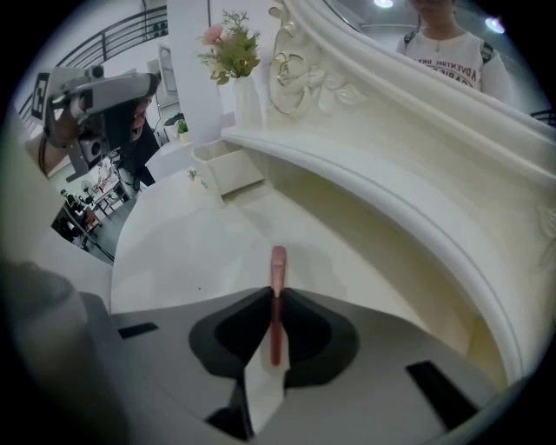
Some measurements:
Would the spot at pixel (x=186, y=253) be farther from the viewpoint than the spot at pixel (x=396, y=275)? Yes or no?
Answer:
Yes.
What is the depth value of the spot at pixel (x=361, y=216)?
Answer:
It's 0.171 m away.
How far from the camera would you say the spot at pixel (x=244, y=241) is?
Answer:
Roughly 0.154 m.
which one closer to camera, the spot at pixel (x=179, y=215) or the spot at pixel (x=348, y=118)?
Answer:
I'd say the spot at pixel (x=348, y=118).
